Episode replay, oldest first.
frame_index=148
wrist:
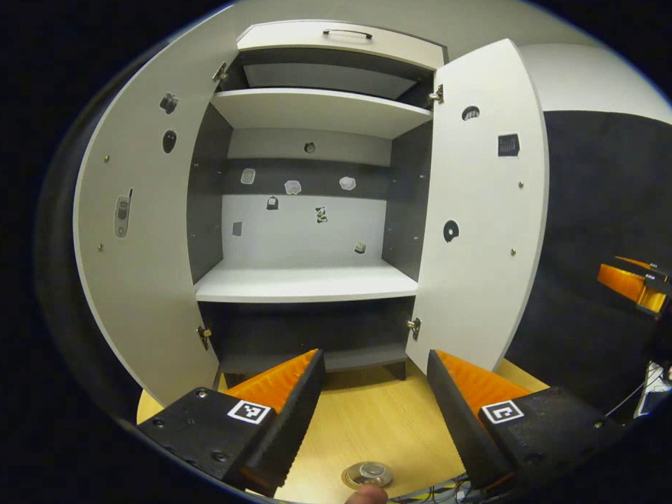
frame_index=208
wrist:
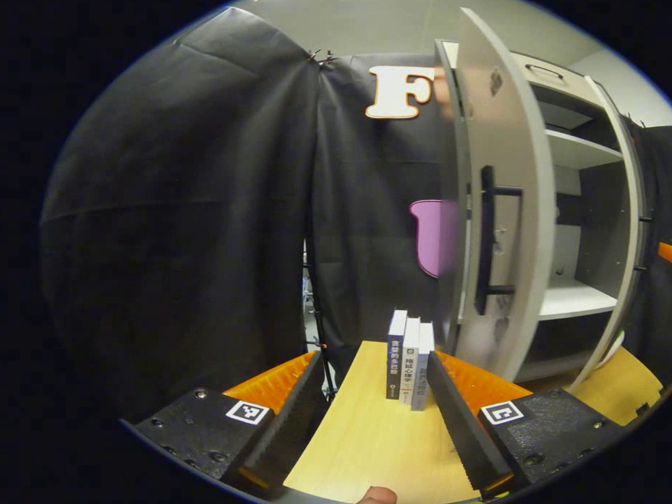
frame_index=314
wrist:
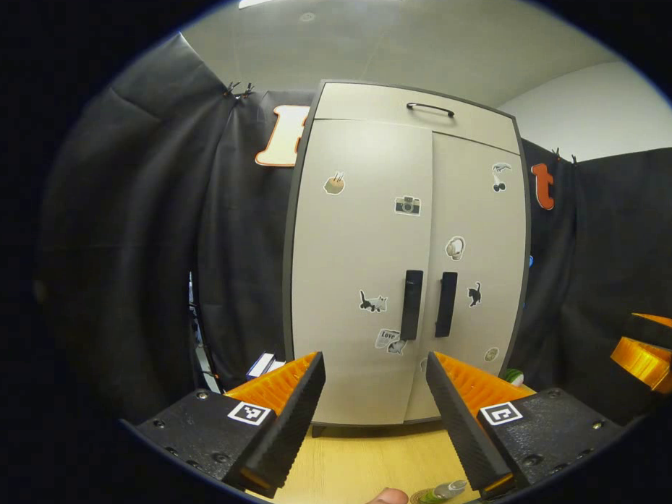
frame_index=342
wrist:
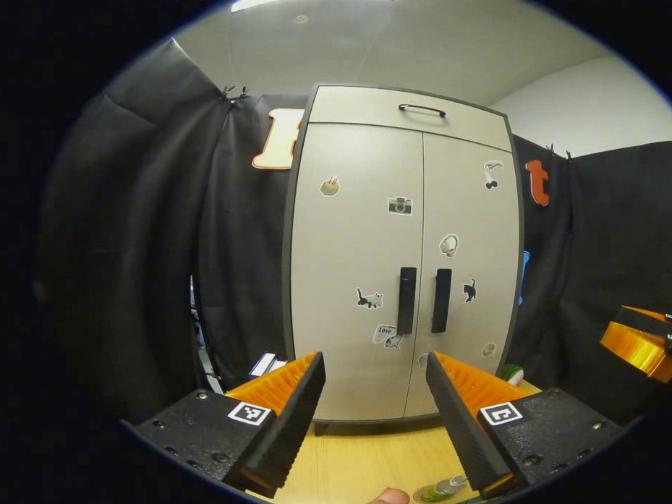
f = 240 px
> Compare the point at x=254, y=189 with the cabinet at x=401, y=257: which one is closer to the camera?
the cabinet at x=401, y=257
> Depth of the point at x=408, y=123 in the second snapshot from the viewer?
around 642 millimeters
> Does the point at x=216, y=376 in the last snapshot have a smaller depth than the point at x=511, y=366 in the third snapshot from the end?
no
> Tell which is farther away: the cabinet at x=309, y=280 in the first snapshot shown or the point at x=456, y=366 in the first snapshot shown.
the cabinet at x=309, y=280 in the first snapshot shown
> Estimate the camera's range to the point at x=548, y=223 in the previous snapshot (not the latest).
around 664 millimeters
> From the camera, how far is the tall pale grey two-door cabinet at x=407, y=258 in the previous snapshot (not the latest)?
around 406 millimeters
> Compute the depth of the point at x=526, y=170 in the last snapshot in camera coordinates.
around 672 millimeters
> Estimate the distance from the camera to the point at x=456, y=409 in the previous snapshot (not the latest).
around 68 millimeters
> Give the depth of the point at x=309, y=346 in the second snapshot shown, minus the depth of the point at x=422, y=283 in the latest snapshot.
512 millimeters
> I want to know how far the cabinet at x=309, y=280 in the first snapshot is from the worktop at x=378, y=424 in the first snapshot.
around 410 millimeters
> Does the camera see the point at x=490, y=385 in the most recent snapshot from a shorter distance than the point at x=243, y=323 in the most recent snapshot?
yes
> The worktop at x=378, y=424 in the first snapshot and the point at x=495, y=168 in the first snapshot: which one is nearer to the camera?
the point at x=495, y=168 in the first snapshot
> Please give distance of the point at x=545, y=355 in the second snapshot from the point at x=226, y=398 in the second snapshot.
around 710 millimeters
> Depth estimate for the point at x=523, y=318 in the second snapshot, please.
around 136 millimeters
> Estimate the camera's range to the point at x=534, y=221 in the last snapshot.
around 704 millimeters
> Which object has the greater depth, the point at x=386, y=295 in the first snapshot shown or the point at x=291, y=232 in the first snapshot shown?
the point at x=291, y=232 in the first snapshot shown
